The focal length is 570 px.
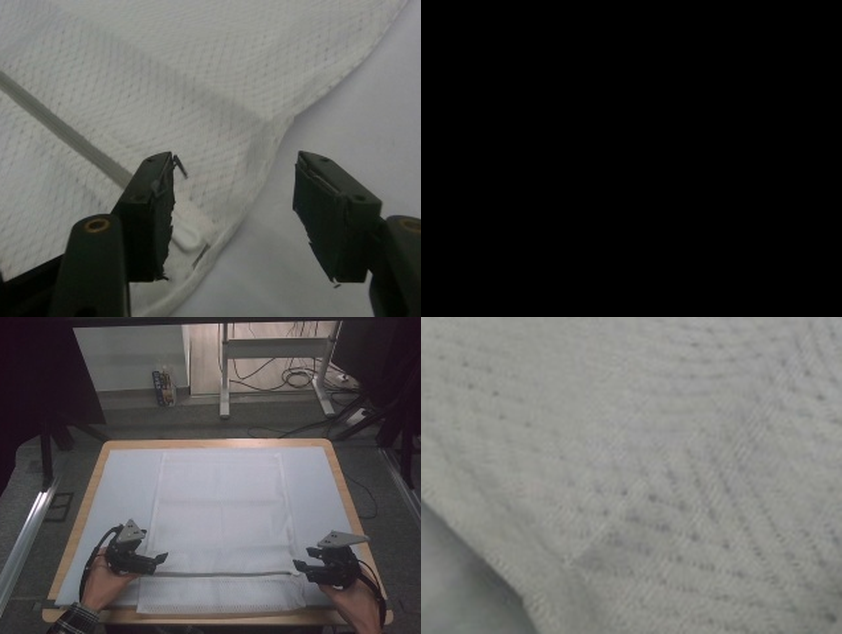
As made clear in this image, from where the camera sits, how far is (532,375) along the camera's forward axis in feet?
0.50

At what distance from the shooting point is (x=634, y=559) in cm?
13.3

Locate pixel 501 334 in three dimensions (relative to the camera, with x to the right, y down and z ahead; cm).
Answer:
(-3.7, -4.0, 15.7)

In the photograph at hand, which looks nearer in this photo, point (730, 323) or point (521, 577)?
point (521, 577)

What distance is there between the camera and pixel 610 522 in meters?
0.14

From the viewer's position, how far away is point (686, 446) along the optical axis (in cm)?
14.7

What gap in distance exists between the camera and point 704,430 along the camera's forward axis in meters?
0.15

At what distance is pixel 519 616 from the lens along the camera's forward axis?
0.13 meters

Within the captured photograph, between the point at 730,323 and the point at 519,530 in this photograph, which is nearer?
the point at 519,530

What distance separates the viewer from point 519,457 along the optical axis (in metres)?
0.14

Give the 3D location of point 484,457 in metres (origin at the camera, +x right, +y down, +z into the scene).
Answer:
(-0.037, -0.005, 0.142)

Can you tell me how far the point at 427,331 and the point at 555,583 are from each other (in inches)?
3.19

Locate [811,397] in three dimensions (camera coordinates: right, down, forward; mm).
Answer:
(49, -21, 156)

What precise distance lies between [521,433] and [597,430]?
20mm

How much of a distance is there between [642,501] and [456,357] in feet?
0.21

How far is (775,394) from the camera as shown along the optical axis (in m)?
0.15

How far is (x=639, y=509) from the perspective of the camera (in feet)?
0.45

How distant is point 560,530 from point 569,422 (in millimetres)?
29

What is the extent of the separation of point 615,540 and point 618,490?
13 millimetres

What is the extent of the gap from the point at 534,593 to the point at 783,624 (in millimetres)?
56
